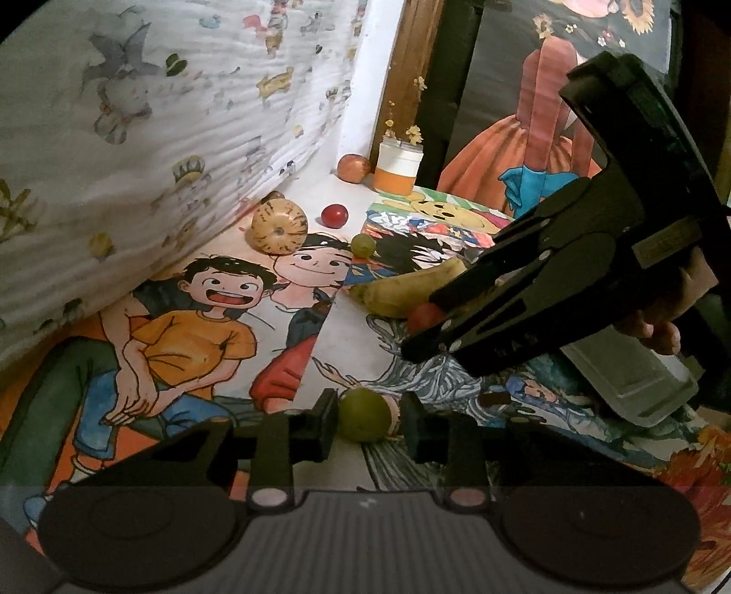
Which has more distance from the camera: the orange-and-white jar located at x=396, y=169 or the small red fruit located at x=334, y=215? Tell me briefly. The orange-and-white jar sits farther back.
Out of the small green fruit located at x=364, y=414 and the reddish fruit located at x=353, y=168, which one is the farther away? Tell me briefly. I'd go with the reddish fruit.
how far away is the metal tray located at x=640, y=379 from the camera in this shot
I need it in mm. Tell me briefly. Looks like 255 mm.
Which of these two is further from the camera: the patterned cloth located at x=137, y=114, the cartoon-printed mat located at x=192, y=347? Tell me briefly. The cartoon-printed mat is deeper.
What distance is the green grape located at x=363, y=246 from the camera at? I need it in mm. Tell me briefly. 328 mm, roughly.
ok so the tan striped fruit located at x=278, y=226 and the point at x=251, y=517, which one is further away from the camera in this shot
Tell me briefly. I think the tan striped fruit located at x=278, y=226.
For my depth test, please say which of the point at x=539, y=547 and the point at x=149, y=347 is the farther object. Tell me briefly. Farther: the point at x=149, y=347
how far away is the point at x=566, y=379 from the camera in this shot
I need it in mm. Tell me briefly. I'd say 241 mm.
